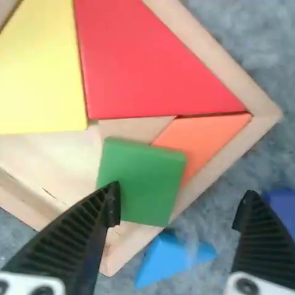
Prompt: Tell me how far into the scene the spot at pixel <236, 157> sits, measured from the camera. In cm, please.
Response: approximately 13.2cm

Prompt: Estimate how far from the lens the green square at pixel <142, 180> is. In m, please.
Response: approximately 0.125m

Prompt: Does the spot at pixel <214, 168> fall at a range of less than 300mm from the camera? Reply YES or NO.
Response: YES

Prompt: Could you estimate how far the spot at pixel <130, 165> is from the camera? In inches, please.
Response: approximately 4.8in

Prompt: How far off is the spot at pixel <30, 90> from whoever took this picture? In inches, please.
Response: approximately 4.5in

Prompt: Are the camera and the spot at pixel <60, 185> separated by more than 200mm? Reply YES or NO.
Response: NO

